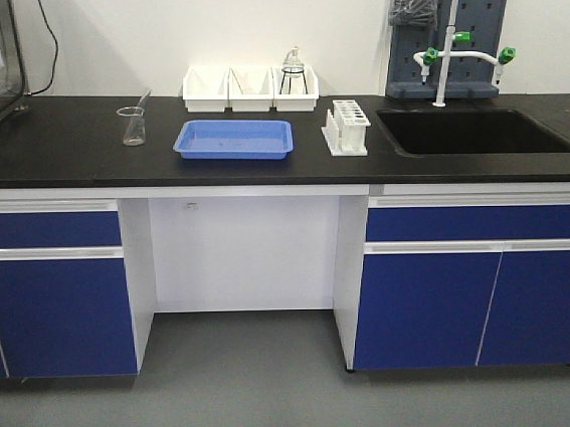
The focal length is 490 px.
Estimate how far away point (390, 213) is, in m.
1.335
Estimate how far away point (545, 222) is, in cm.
135.7
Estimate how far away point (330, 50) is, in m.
1.864
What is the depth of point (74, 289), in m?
1.437
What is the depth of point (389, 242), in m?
1.378
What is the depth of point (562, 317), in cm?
148.9
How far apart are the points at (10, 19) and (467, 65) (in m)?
1.683
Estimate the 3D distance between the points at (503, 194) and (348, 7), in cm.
88.8
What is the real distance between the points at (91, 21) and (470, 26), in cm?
138.8
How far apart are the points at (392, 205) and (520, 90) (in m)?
0.959
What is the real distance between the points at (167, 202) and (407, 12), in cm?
107.3
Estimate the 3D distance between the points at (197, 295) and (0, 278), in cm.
69.3
